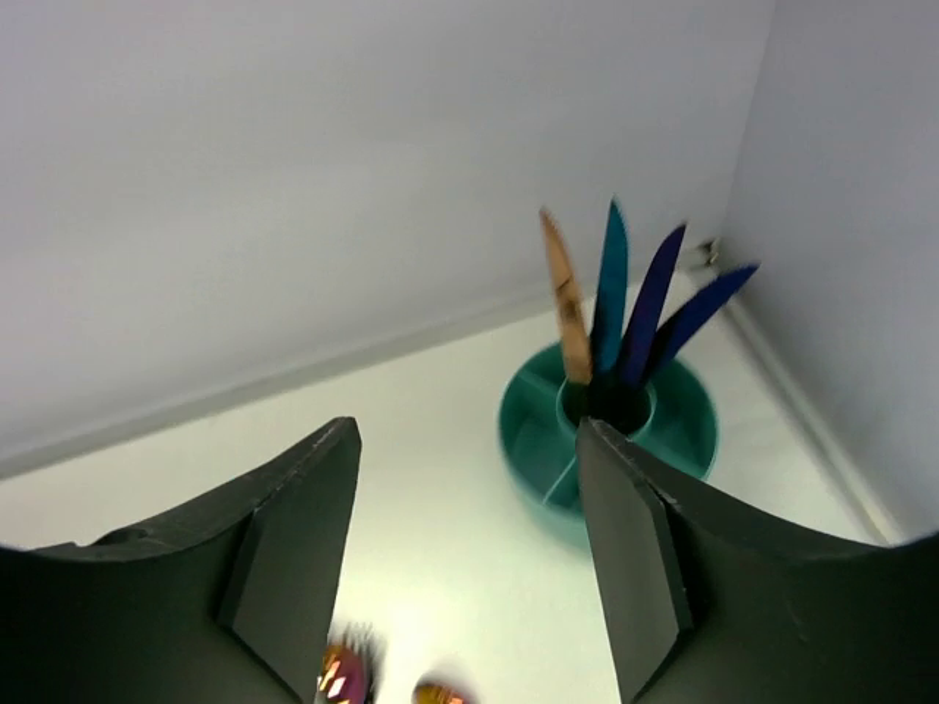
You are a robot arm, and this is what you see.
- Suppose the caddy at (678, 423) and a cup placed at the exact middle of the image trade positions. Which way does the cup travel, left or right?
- Right
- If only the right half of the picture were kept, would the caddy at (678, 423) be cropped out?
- No
